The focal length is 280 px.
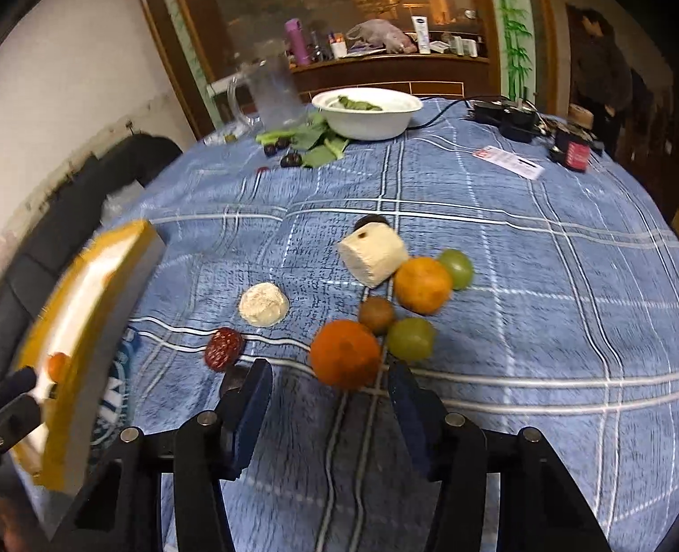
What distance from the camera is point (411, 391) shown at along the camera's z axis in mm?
90

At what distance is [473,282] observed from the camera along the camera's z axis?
0.548 ft

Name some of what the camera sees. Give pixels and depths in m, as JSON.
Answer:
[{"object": "red date", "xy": [223, 343], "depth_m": 0.155}, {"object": "large orange", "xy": [345, 354], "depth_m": 0.123}]

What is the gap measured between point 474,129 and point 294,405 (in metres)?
0.425

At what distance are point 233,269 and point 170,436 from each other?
16.4 centimetres

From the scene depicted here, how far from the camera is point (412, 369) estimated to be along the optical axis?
13.7cm

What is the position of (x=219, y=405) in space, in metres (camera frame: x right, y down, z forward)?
(-0.041, 0.044, 0.080)

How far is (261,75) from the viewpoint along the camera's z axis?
34.5cm

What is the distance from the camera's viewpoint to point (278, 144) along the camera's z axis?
379 millimetres

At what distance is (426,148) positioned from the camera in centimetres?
30.6

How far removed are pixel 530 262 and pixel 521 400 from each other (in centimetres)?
10.5

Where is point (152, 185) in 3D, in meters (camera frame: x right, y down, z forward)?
(-0.368, -0.188, 0.435)

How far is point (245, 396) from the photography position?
0.283ft

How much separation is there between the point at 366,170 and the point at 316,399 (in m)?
0.237

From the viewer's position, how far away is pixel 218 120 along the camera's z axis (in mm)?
1298

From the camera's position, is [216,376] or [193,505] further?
[216,376]

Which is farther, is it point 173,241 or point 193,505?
point 173,241

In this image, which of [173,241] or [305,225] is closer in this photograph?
[305,225]
